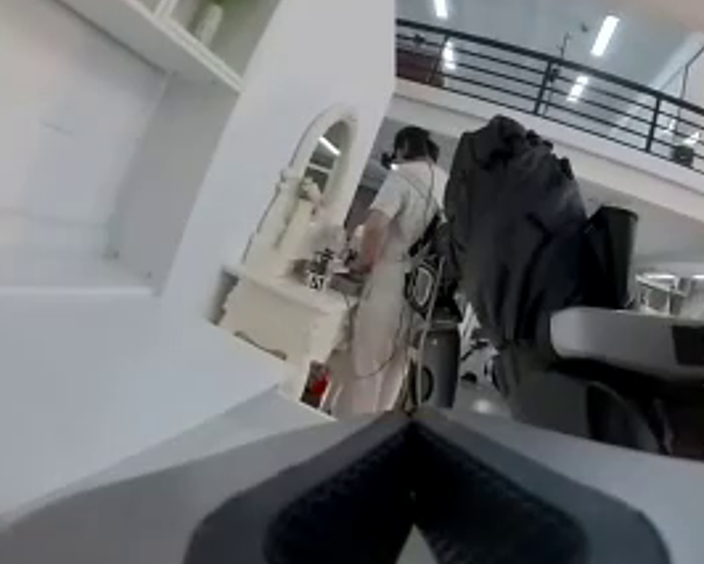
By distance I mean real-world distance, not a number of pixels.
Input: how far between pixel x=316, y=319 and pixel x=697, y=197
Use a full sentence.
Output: From pixel x=316, y=319 to pixel x=697, y=197 it is 442 cm.
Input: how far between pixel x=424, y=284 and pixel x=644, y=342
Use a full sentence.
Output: From pixel x=424, y=284 to pixel x=644, y=342 it is 160 cm.
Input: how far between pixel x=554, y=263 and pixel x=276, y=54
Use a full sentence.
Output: From pixel x=554, y=263 to pixel x=276, y=54 it is 133 cm.
